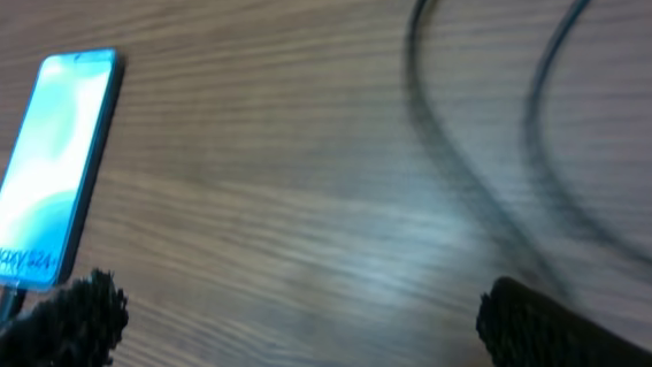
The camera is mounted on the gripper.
Operator question: is the phone @ column 25, row 261 to the gripper's left in this view? Answer yes or no.
yes

If we only count the gripper's forward direction, how far is the phone @ column 25, row 261 from the fingertips? In cm, please.
10.6 centimeters

